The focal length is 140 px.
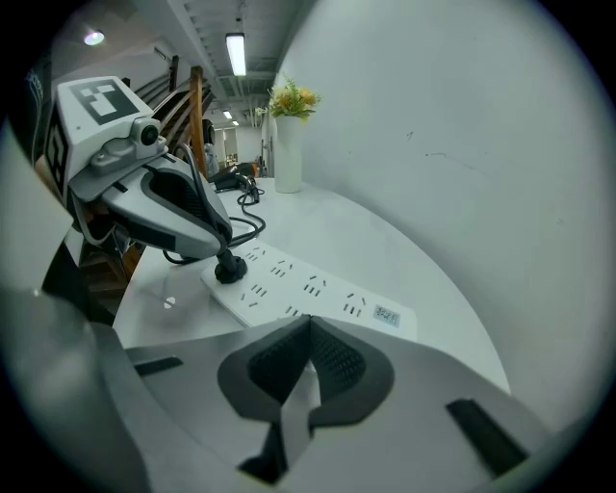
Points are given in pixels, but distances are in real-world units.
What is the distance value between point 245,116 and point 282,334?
206.86 inches

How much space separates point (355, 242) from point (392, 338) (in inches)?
8.46

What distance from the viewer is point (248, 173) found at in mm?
499

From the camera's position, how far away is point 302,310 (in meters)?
0.13

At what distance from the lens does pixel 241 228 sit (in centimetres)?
28.1

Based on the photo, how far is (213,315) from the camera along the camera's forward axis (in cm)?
13.3

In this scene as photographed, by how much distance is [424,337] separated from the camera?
12.3cm

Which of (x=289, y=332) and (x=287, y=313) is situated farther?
(x=287, y=313)

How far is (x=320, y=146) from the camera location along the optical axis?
68.7 cm

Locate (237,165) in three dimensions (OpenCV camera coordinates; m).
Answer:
(-0.282, -0.316, 0.490)

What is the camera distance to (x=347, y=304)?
13.4 centimetres

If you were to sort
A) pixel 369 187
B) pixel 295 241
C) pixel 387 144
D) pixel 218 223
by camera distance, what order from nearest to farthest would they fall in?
pixel 218 223, pixel 295 241, pixel 387 144, pixel 369 187

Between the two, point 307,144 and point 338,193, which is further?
point 307,144

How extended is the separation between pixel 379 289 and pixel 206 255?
0.660 ft

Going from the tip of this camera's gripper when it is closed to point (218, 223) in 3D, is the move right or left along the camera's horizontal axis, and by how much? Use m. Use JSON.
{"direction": "left", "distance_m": 0.071}

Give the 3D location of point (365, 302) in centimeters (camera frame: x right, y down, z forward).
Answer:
(5.6, 5.8, 13.5)

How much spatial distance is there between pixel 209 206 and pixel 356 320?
0.17 m

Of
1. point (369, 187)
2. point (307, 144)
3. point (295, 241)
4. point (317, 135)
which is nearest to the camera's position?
point (295, 241)

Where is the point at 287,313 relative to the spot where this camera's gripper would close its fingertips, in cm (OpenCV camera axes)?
(-1.4, 1.1, 2.3)

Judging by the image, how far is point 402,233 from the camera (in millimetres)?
323

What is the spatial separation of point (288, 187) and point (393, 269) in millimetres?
409

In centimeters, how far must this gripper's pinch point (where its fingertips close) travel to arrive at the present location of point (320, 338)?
2.5

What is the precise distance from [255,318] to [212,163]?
3.42m

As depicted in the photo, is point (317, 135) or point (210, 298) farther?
point (317, 135)

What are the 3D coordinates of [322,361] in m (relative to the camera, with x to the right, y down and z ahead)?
(0.009, 0.079, 0.083)

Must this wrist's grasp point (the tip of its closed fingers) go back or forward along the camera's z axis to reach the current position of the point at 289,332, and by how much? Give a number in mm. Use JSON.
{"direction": "back", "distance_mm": 25}

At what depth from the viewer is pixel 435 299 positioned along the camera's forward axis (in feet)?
0.54
